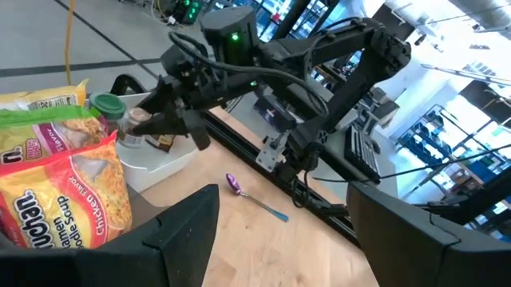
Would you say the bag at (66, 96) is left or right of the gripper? left
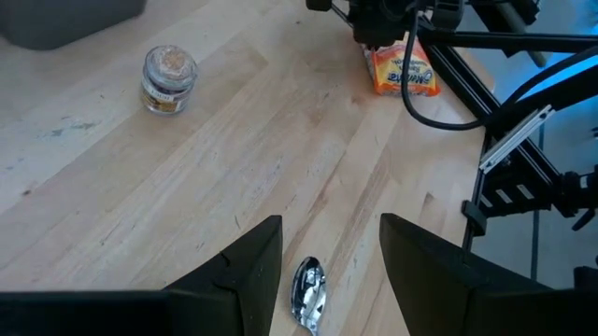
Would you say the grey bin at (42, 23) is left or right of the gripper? left
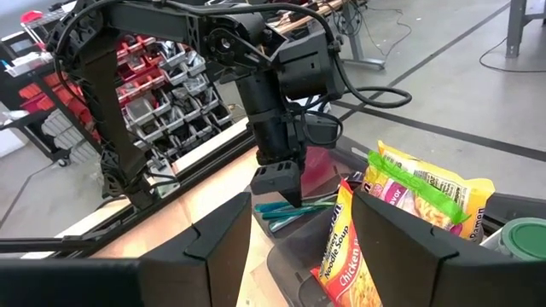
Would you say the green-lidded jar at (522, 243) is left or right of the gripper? right
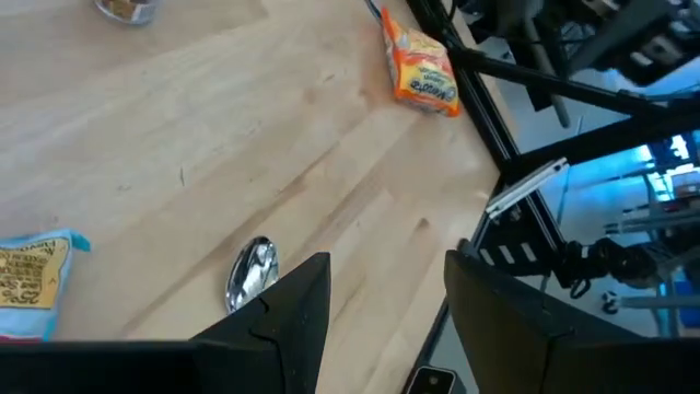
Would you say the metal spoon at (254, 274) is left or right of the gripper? left
